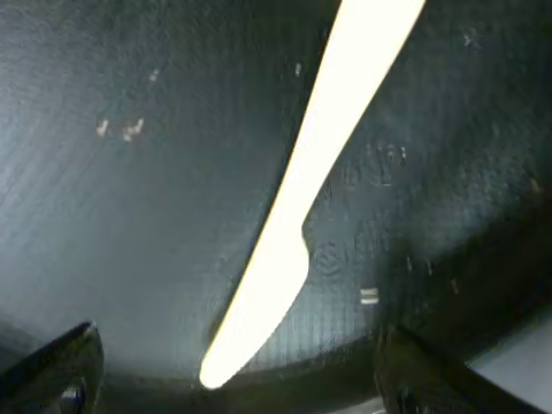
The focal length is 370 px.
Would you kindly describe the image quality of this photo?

The photo is rather soft and grainy, with the pale object overexposed.

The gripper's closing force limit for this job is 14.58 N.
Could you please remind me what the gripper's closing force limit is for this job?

It is 14.58 N.

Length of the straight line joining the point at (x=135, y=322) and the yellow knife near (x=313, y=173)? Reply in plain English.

Somewhere around 0.112 m.

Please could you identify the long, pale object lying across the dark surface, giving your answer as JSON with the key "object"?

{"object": "knife"}

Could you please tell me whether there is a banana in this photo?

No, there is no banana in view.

